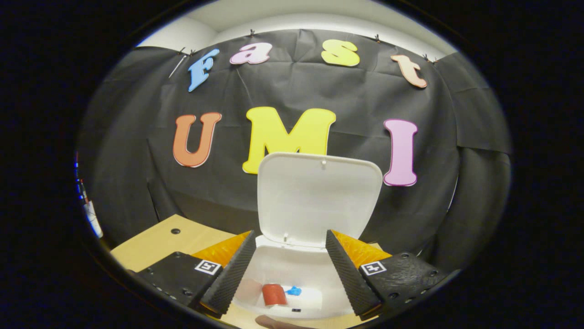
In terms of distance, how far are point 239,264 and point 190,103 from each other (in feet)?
2.820

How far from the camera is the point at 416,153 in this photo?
439mm

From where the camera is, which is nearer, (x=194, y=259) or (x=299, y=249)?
(x=194, y=259)

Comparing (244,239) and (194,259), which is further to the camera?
(244,239)

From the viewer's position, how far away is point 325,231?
23.6 centimetres

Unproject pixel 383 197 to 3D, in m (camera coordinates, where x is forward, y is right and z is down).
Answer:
(0.500, 0.366, 0.128)

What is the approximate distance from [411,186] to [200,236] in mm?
1009

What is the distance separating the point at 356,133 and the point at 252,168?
0.440 m

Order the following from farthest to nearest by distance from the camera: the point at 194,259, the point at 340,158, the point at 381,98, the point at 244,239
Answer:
the point at 381,98 → the point at 340,158 → the point at 244,239 → the point at 194,259

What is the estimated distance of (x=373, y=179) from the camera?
0.640 ft

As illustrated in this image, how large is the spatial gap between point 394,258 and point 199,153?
0.749m

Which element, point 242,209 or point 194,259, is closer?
point 194,259

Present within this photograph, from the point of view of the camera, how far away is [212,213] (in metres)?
0.614

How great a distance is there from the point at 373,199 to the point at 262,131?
1.583ft

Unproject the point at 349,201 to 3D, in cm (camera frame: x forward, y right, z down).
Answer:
(21.1, 8.8, 5.7)

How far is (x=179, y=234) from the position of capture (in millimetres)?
491

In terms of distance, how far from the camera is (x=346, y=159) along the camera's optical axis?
197 mm

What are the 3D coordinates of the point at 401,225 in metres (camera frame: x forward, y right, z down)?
(0.506, 0.526, 0.311)

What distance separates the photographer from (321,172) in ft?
0.680

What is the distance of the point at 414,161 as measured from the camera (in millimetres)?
443

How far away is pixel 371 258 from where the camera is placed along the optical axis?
0.077 metres

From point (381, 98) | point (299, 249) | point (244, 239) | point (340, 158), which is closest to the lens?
point (244, 239)

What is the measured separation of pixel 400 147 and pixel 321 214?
47.5 centimetres
